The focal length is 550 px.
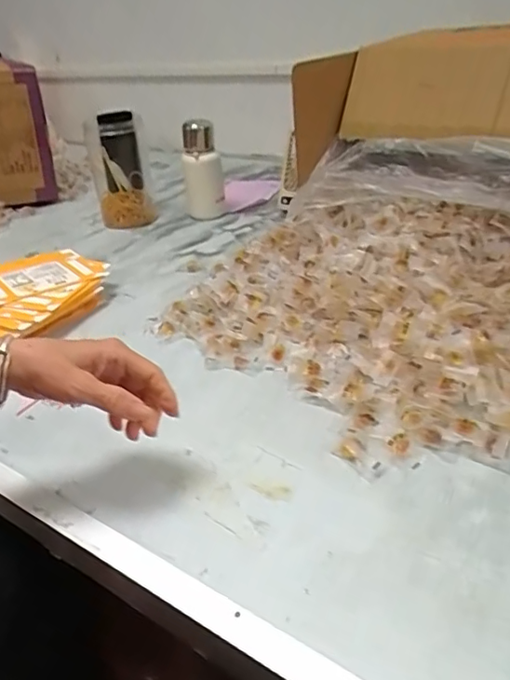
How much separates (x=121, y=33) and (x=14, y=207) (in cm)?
64.6

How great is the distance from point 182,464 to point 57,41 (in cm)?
155.9

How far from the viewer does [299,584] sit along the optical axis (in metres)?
0.399

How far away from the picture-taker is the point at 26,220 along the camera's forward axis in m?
1.171

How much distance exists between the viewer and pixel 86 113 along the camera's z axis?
67.32 inches

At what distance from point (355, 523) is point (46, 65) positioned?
1750mm

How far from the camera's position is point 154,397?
45.3 cm

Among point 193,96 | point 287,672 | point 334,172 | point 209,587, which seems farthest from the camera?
point 193,96

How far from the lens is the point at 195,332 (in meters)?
0.695

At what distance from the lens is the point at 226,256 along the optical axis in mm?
901

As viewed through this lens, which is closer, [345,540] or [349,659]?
[349,659]

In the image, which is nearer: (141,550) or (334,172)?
(141,550)

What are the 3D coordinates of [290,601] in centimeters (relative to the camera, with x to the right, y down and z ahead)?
(2.6, 18.6, 38.9)

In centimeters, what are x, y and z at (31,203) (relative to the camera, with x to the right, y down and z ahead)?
(-49.1, -29.9, 119.9)

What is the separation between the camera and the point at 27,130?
3.740 feet

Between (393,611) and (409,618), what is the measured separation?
0.012 m

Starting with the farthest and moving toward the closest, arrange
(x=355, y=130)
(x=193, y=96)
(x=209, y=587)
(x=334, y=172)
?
1. (x=193, y=96)
2. (x=355, y=130)
3. (x=334, y=172)
4. (x=209, y=587)

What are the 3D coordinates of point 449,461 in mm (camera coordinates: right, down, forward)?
(176, 109, 492)

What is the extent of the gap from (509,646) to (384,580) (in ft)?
0.282

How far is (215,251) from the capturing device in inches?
36.95

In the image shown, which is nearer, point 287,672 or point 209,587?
point 287,672

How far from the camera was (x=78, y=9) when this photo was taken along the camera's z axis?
1.493 m

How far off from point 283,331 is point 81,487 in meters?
0.293
